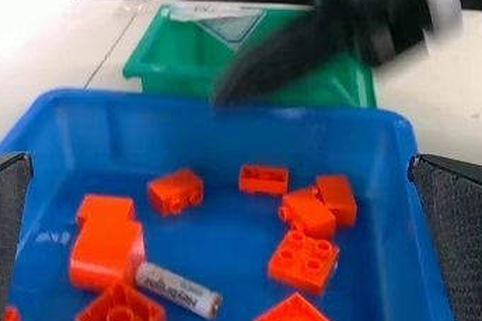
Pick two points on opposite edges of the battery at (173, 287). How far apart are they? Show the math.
Actual size ≈ 4.7 cm
Endpoints: (138, 270), (218, 308)
Size in the image = sqrt((218 - 138)^2 + (308 - 270)^2) = 89 px
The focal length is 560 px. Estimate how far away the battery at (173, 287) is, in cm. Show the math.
Depth = focal length * actual size / size in the image = 560 * 4.7 / 89 = 29.6 cm
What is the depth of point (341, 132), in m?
0.320
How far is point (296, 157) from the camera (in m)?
0.334
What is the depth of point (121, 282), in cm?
27.4
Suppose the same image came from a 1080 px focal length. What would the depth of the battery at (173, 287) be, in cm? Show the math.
Depth = focal length * actual size / size in the image = 1080 * 4.7 / 89 = 57.0 cm
